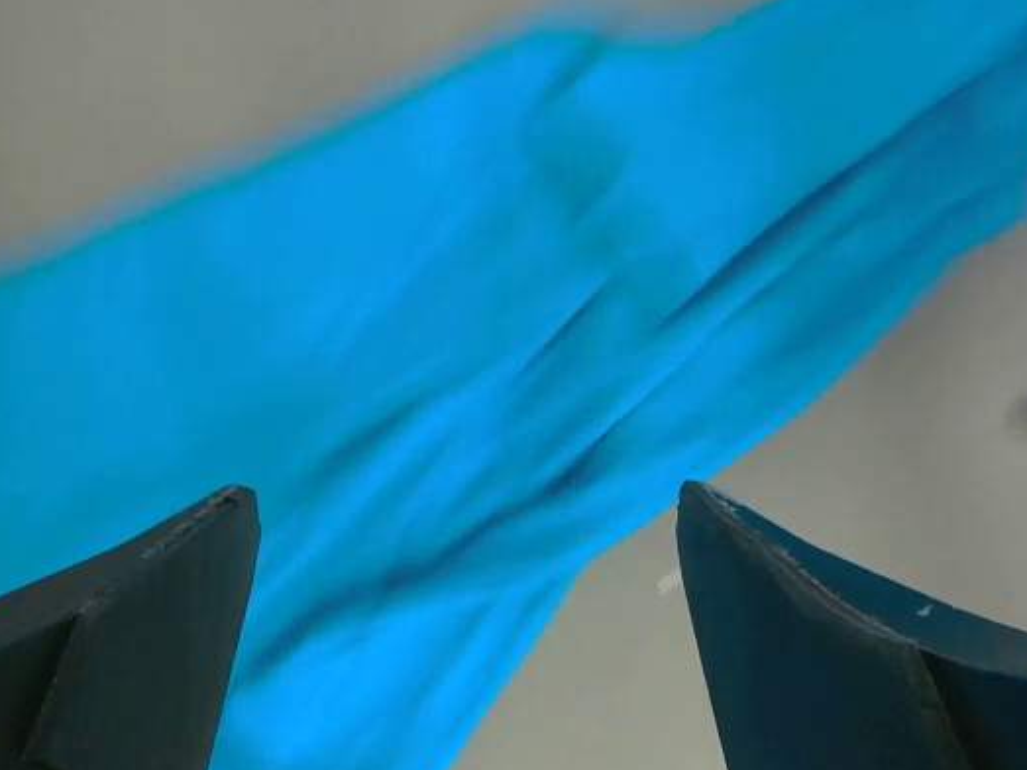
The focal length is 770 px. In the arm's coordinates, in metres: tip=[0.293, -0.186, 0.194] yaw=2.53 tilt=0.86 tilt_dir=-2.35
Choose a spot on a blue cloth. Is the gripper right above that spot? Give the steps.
Blue cloth: pixel (513, 305)
Where the gripper would land: (391, 440)
Gap right in the image ≈ 0.052 m
Gap up in the image ≈ 0.057 m
Image right, in the arm's axes = (cos(yaw), sin(yaw)) = (cos(2.53), sin(2.53)) = (-0.819, 0.574)
Image up, in the arm's axes = (-sin(yaw), cos(yaw)) = (-0.574, -0.819)
Move = gap right × image right + gap up × image up = 0.052 × (-0.819, 0.574) + 0.057 × (-0.574, -0.819) = (-0.075, -0.017) m
Target = tip + move = (0.293, -0.186) + (-0.075, -0.017) = (0.218, -0.203) m
Distance to move = √((-0.075)² + (-0.017)²) = 0.077 m
Lined up (within 0.02 m)? 0.077 ≥ 0.02, so no
